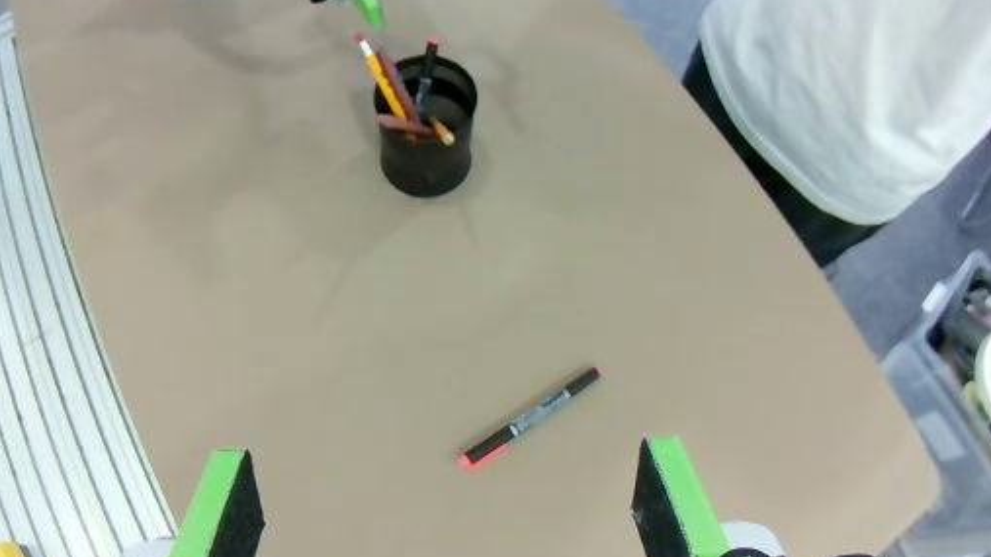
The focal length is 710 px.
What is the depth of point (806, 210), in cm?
79.8
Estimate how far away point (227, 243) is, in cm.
60.9
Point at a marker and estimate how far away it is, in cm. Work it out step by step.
Pixel: (532, 415)
Opposite edges: (462, 464), (598, 373)
Apparent span = √((598 - 462)² + (464 - 373)²) = 164 px
True span ≈ 13.2 cm
Distance from the camera = focal length · true span / apparent span = 710 · 13.2 / 164 = 57.1 cm
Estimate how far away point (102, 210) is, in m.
0.621
